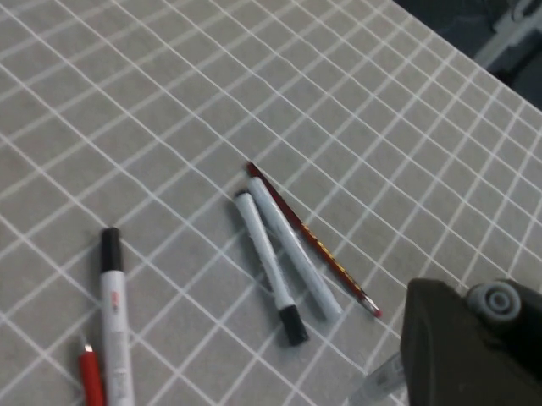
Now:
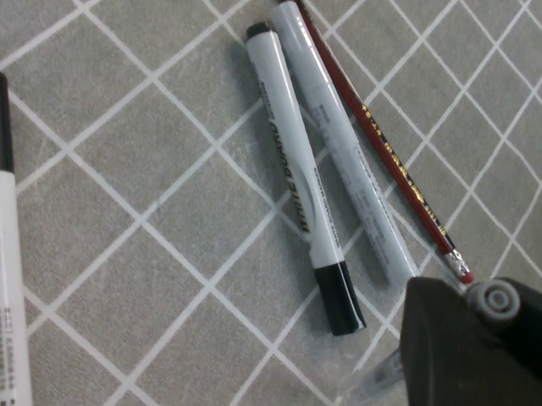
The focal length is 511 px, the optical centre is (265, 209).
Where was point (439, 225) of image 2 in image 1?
[355, 284]
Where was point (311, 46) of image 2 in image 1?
[269, 198]
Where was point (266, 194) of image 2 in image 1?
[249, 274]
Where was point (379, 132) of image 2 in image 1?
[314, 237]
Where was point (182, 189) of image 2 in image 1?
[203, 275]
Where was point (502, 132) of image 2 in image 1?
[398, 230]
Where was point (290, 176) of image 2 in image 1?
[260, 263]
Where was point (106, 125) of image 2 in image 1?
[164, 247]
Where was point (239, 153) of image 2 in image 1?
[233, 255]
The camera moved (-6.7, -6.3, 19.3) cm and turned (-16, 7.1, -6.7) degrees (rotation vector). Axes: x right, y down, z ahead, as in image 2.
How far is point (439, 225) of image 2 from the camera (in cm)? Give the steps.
In image 1: (355, 284)
Lens distortion: small
With the camera's turn undone = (355, 284) rotated by (16, -7.1, 6.7) degrees = (289, 147)
Shift in x = 289 - 439 = -150 px
Pixels from centre = 289 - 265 = 24 px
Depth = (focal length · move right - pixels from centre · move ahead) / shift = (511 · (-6.7) - 24 · 19.3) / (-150) = (-3423.7 - 463.2) / (-150) = -3886.9 / (-150) = 25.9 cm
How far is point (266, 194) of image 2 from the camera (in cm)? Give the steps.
In image 1: (249, 274)
Lens distortion: small
With the camera's turn undone = (249, 274) rotated by (16, -7.1, 6.7) degrees = (185, 124)
Shift in x = 185 - 266 = -81 px
Pixels from centre = 185 - 265 = -80 px
Depth = (focal length · move right - pixels from centre · move ahead) / shift = (511 · (-6.7) - (-80) · 19.3) / (-81) = (-3423.7 - (-1544)) / (-81) = -1879.7 / (-81) = 23.2 cm
